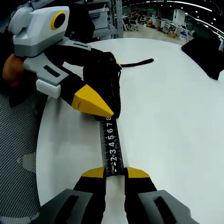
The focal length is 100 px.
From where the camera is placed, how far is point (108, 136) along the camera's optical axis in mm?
122

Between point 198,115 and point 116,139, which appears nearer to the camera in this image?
point 116,139

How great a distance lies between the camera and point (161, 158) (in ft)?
0.398

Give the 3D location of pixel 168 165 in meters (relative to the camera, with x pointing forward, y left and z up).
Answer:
(0.114, -0.084, -0.079)

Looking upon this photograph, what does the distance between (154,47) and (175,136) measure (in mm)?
348

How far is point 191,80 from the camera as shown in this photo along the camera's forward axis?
0.639 ft

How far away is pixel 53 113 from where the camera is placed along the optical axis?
0.184 metres

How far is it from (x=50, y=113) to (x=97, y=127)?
114mm

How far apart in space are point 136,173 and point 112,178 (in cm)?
5.2

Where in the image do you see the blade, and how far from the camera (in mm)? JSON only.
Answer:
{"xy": [111, 139], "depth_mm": 120}

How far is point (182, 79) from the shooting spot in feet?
0.654

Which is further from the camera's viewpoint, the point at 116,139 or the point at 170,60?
the point at 170,60

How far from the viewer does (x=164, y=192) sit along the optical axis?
0.044 m

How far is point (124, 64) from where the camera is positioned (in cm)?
24.0

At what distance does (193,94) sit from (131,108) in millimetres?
162

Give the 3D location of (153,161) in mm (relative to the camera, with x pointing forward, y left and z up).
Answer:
(121, -60, -71)

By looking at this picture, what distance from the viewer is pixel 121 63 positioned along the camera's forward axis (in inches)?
9.97
